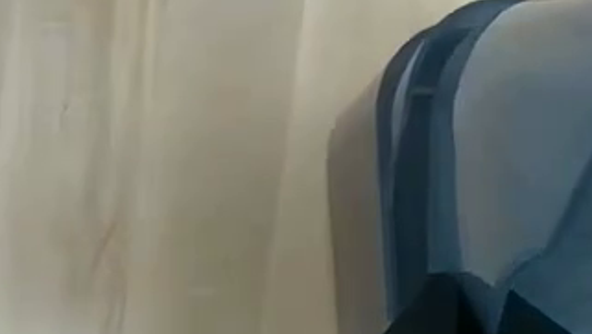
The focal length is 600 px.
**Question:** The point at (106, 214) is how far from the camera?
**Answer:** 21.4 centimetres.

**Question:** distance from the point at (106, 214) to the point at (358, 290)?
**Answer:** 9.4 centimetres.

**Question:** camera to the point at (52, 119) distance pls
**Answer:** 21.2 centimetres.

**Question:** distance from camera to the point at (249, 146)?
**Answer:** 22.4 centimetres.

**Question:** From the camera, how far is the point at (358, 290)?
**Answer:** 23.1 centimetres.

